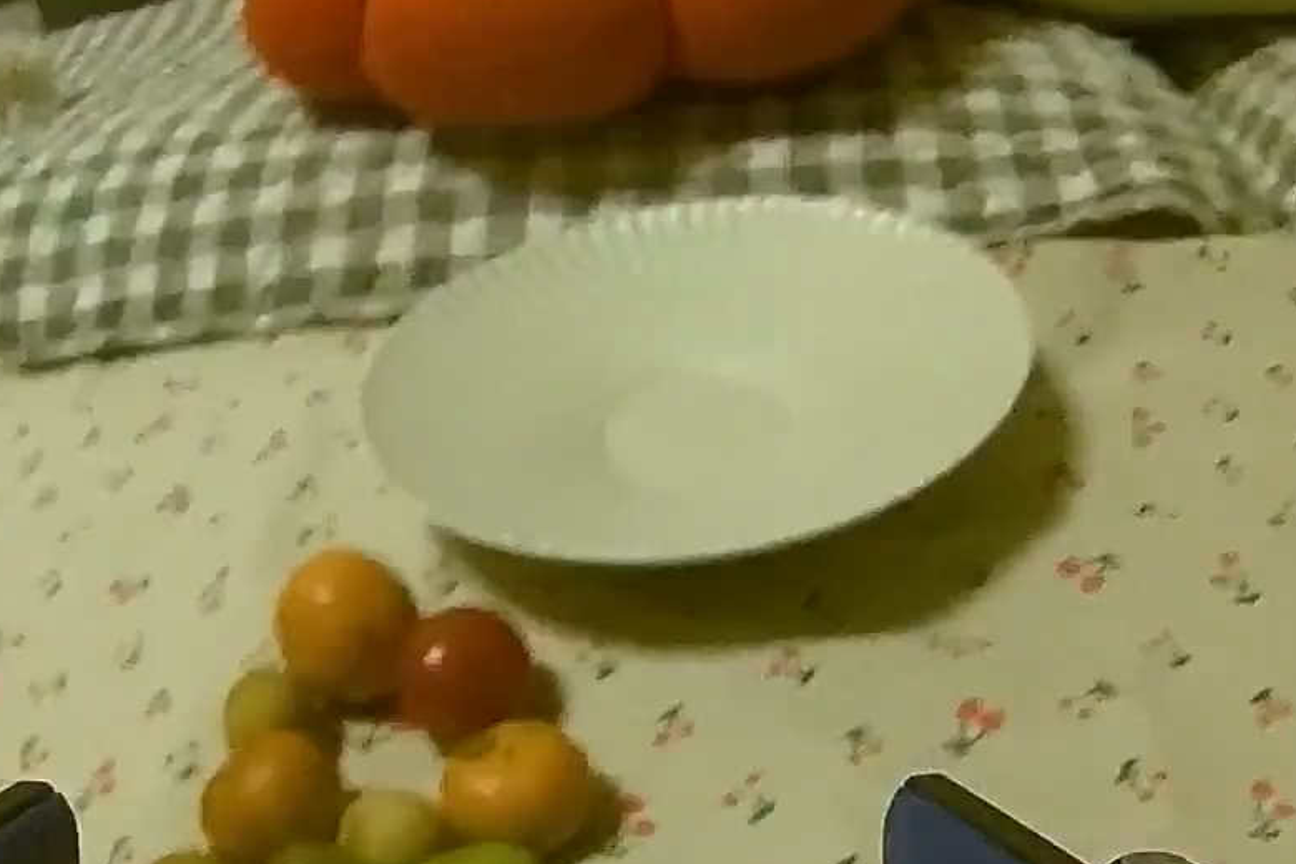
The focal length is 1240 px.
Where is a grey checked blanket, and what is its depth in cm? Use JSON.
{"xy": [181, 201], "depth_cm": 55.0}
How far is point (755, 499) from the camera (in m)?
0.364
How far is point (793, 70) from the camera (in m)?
0.475
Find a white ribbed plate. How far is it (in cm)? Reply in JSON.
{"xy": [726, 374], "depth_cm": 42.6}
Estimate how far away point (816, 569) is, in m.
0.339
